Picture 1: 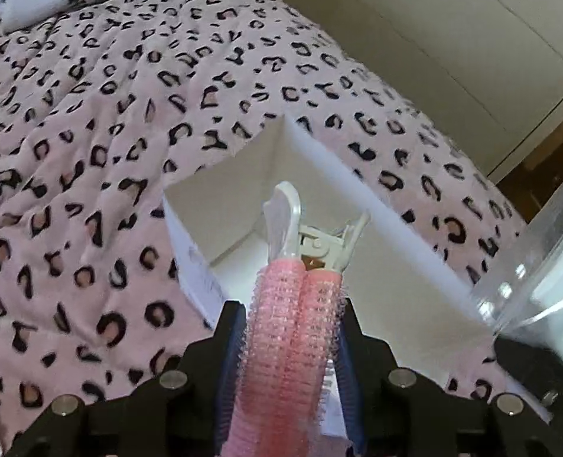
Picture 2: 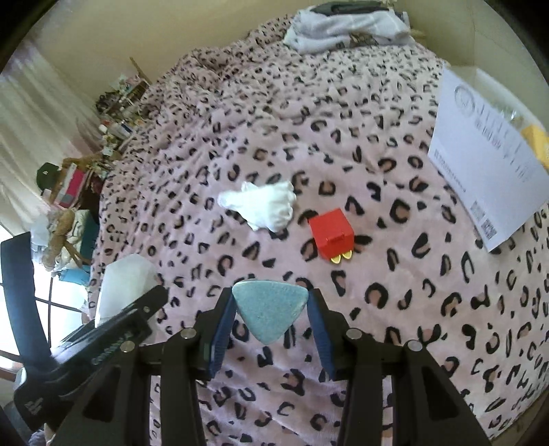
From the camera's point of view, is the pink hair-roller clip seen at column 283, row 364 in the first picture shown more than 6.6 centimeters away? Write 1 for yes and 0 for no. 1
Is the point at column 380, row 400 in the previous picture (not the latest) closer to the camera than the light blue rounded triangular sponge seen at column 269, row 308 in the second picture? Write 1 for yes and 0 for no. 1
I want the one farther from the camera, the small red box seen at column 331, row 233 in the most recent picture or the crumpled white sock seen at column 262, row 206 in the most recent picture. the crumpled white sock
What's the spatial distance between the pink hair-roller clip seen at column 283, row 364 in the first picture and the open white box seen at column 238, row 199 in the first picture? ~19.8 centimeters
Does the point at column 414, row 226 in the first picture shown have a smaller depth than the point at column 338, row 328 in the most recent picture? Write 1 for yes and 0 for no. 0
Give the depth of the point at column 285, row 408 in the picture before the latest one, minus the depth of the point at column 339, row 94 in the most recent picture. -30.8 centimeters
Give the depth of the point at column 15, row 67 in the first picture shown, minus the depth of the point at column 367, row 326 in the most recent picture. 22.7 centimeters
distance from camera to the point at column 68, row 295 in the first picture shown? ~32.1 centimeters
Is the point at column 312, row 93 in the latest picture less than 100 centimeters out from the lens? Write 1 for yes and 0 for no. 1
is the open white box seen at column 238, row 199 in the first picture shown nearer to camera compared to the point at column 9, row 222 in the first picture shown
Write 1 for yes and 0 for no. 1
